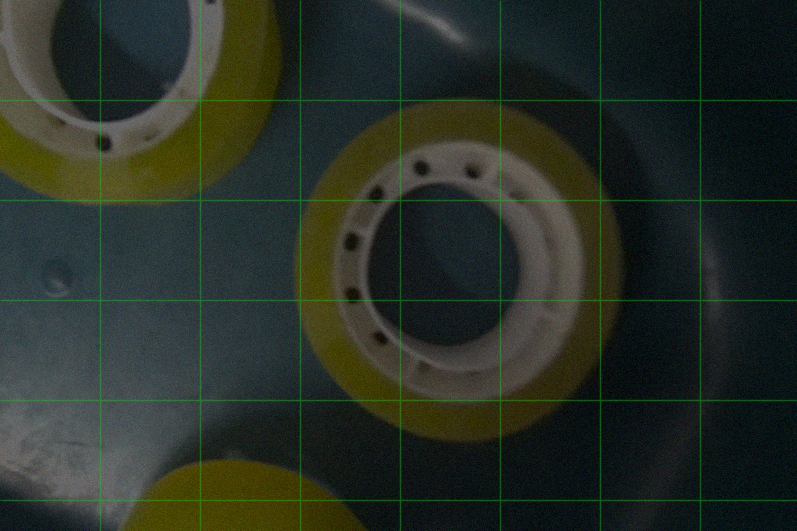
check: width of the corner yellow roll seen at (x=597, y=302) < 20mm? No.
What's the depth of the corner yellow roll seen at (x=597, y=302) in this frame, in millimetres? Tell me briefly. Approximately 89mm.
